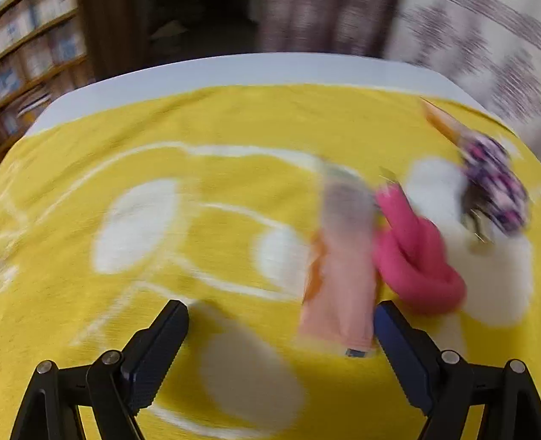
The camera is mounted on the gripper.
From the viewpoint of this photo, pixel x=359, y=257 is 5.2 in away.
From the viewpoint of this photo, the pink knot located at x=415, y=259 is 4.5 in away.
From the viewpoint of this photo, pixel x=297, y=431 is 3.2 in away.
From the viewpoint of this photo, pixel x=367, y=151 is 7.7 in away.
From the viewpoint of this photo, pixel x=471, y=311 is 4.5 in away.
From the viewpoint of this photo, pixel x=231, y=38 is 91.5 in away.
